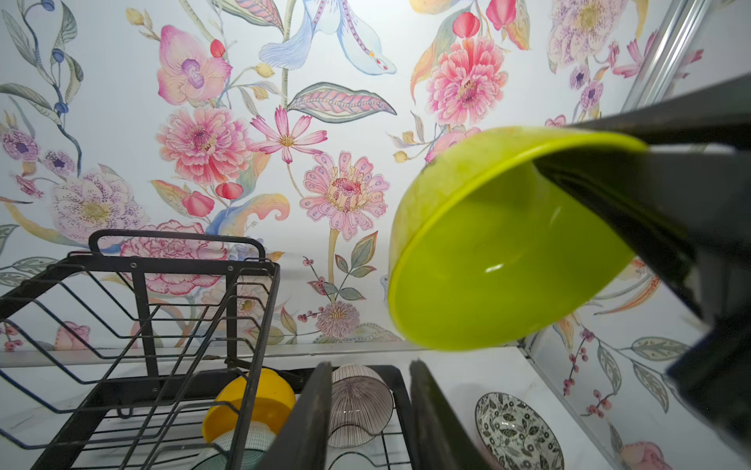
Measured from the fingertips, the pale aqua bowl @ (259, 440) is 25.6 cm away.
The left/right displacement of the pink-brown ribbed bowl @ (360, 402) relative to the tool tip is 1.4 cm left.
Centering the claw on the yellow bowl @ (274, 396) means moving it 11.4 cm left and 22.0 cm down.
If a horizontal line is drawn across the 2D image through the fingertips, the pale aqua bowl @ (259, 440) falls below it.
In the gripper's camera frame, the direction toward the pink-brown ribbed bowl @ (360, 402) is down.
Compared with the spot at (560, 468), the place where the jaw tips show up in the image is higher.
